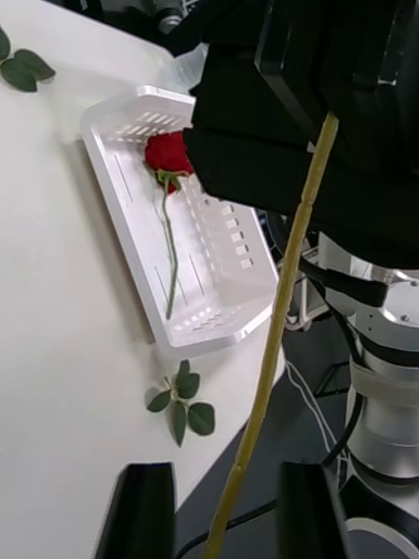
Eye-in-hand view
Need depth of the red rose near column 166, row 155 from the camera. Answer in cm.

76.9

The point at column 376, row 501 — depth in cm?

37.4

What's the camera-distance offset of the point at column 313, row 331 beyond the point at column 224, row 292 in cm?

237.5

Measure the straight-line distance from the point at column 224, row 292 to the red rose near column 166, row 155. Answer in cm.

26.6

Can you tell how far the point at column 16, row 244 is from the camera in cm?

54.8

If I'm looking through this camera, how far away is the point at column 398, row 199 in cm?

12.7

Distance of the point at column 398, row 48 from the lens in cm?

8.0

